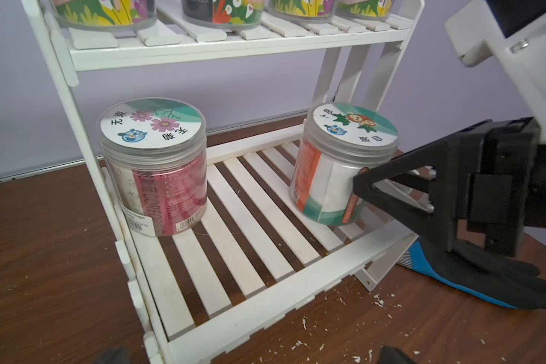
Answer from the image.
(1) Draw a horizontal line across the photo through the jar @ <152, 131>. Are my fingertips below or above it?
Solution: The fingertips appear below the jar @ <152, 131> in the photo.
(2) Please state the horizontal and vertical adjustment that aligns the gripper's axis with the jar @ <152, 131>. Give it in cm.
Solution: Translate 6.9 centimeters left and 5.1 centimeters up.
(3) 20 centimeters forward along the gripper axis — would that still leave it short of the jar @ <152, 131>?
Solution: No.
